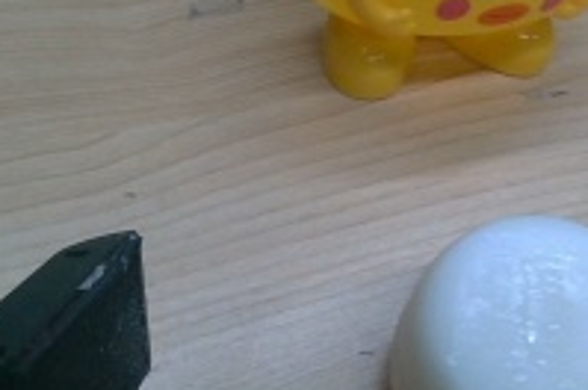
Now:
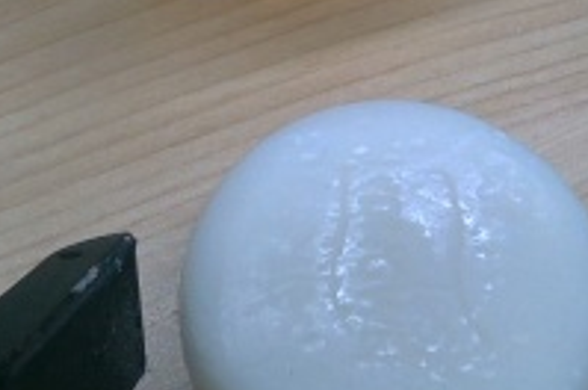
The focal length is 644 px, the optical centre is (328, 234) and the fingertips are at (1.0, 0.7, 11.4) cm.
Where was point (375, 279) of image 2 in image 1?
[553, 337]
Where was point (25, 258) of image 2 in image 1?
[247, 299]
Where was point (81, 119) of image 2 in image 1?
[278, 198]
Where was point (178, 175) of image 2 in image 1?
[355, 249]
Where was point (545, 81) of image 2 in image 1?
out of view
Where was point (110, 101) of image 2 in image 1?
[299, 187]
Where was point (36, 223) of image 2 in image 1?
[253, 274]
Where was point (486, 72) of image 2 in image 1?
[578, 194]
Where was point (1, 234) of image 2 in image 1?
[226, 280]
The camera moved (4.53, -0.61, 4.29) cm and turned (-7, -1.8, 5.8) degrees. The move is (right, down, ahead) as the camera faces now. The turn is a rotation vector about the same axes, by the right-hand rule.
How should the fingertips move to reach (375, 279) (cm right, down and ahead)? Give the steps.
Match in image 1: (553, 337)
Lens distortion: small
Without the rotation = (553, 337) rotated by (7, 1.8, -5.8) degrees = (579, 234)
Parallax in x = 579 - 375 = 204 px
Pixels from centre = 579 - 328 = 251 px
Depth = (focal length × move right - pixels from centre × move ahead) / parallax = (644 × 4.53 - 251 × 4.29) / 204 = (2917.32 - 1076.79) / 204 = 1840.53 / 204 = 9.0 cm
Right of the camera = (x - centre x) × depth / focal length = (375 - 328) × 9.0 / 644 = 0.7 cm
Down from the camera = (y - centre y) × depth / focal length = (279 - 234) × 9.0 / 644 = 0.6 cm
From the fingertips = (right, down, depth) - fingertips = (0.7, 0.6, 9.0) - (1.0, 0.7, 11.4) = (-0.3, -0.1, -2.4) cm
If I closed now, would that point be between the fingertips? yes
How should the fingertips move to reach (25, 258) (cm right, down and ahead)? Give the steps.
Match in image 1: (247, 299)
Lens distortion: small
Without the rotation = (247, 299) rotated by (7, 1.8, -5.8) degrees = (271, 227)
Parallax in x = 271 - 25 = 246 px
Pixels from centre = 271 - 328 = -57 px
Depth = (focal length × move right - pixels from centre × move ahead) / parallax = (644 × 4.53 - (-57) × 4.29) / 246 = (2917.32 - (-244.53)) / 246 = 3161.85 / 246 = 12.9 cm
Right of the camera = (x - centre x) × depth / focal length = (25 - 328) × 12.9 / 644 = -6.1 cm
Down from the camera = (y - centre y) × depth / focal length = (258 - 234) × 12.9 / 644 = 0.5 cm
From the fingertips = (right, down, depth) - fingertips = (-6.1, 0.5, 12.9) - (1.0, 0.7, 11.4) = (-7.1, -0.2, 1.5) cm
If I closed now, would that point be between the fingertips? no
